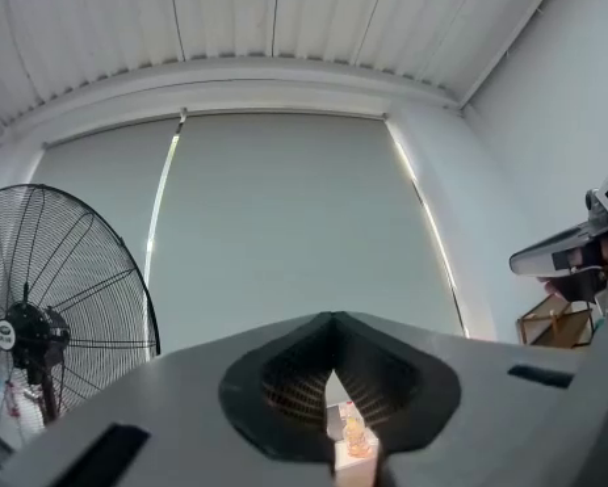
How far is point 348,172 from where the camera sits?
4.077 feet

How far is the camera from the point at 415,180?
1.30 meters

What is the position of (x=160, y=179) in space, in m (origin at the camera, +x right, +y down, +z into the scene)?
(-0.904, -0.372, 1.070)

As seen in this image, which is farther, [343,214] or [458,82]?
[458,82]

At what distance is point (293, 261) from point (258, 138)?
0.89 metres

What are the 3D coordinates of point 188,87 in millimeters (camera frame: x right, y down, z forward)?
(-902, -1121, 1109)

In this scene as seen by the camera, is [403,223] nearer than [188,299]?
No

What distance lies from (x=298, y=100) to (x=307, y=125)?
23.2 centimetres

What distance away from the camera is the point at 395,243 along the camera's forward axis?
1118 millimetres

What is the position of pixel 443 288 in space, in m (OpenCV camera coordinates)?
(0.854, 0.304, 1.064)

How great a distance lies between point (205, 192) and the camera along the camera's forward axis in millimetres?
1080

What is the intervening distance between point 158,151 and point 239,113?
2.171 feet

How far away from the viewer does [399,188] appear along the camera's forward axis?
49.62 inches

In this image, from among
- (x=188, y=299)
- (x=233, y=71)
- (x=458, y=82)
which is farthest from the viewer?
(x=458, y=82)

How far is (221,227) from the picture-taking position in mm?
1028

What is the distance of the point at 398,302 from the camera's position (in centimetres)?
100.9

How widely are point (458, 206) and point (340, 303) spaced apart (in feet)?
3.22

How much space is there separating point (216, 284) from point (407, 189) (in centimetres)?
134.6

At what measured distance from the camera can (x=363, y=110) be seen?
143.3 centimetres

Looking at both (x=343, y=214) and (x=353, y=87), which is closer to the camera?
(x=343, y=214)

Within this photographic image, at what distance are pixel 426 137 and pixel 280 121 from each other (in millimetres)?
1160

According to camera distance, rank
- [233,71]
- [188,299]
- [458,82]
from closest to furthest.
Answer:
1. [188,299]
2. [233,71]
3. [458,82]

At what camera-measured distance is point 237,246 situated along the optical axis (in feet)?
3.31
